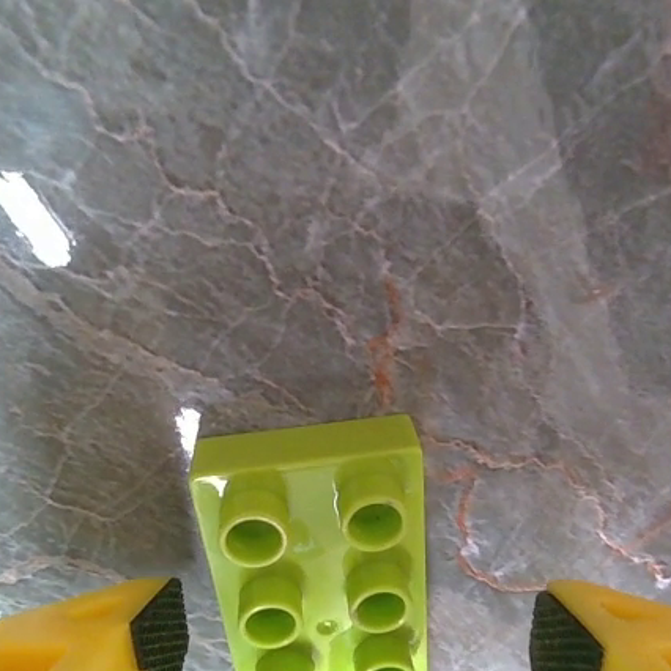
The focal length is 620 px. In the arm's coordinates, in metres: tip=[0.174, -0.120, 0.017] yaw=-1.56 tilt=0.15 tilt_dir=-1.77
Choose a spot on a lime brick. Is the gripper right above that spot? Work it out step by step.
Lime brick: at (318, 583)
Where the gripper would land: (357, 608)
Error right in the picture ≈ -0.006 m
Error up in the picture ≈ 0.006 m
Picture right, in the arm's axes = (cos(yaw), sin(yaw)) = (cos(-1.56), sin(-1.56)) = (0.011, -1.000)
Picture up, in the arm's axes = (-sin(yaw), cos(yaw)) = (1.000, 0.011)
Move = error right * picture right + error up * picture up = -0.006 * (0.011, -1.000) + 0.006 * (1.000, 0.011) = (0.006, 0.006) m
Target = tip + move = (0.174, -0.120) + (0.006, 0.006) = (0.180, -0.114) m
Distance to move = sqrt(0.006^2 + 0.006^2) = 0.008 m
Lined up (within 0.02 m)? 0.008 < 0.02, so yes
